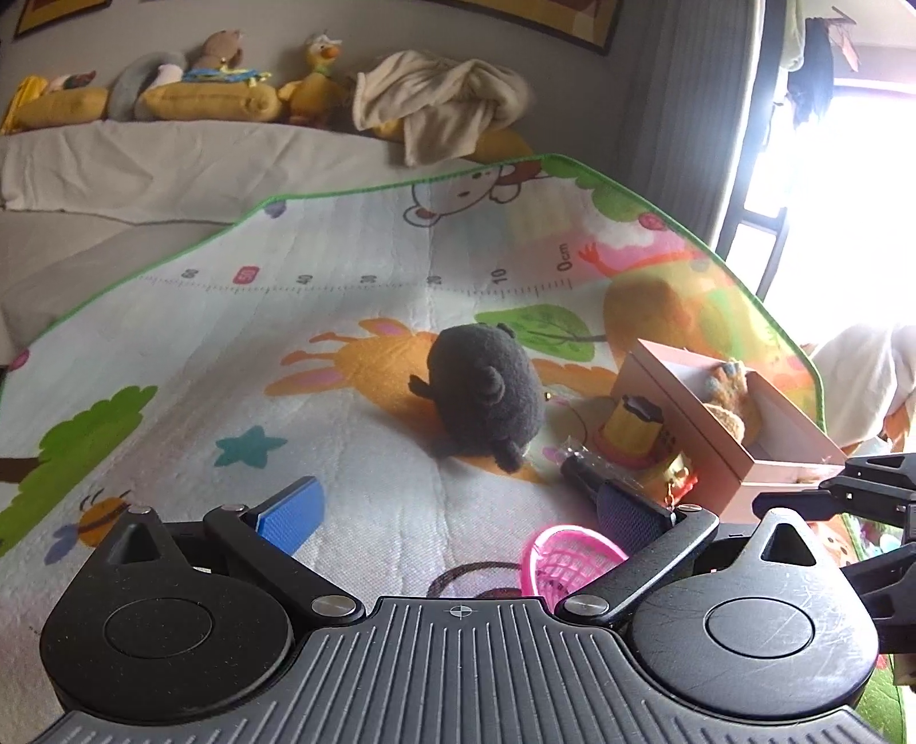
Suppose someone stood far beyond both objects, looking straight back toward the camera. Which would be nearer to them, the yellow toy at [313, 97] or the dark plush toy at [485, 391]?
The yellow toy
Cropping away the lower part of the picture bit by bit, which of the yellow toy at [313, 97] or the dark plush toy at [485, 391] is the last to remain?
The yellow toy
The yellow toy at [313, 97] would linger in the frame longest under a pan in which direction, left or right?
Left
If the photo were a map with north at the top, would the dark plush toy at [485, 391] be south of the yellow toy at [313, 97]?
Yes
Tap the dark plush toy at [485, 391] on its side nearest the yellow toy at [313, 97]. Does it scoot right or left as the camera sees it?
Right
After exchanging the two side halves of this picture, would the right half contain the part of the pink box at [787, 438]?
No
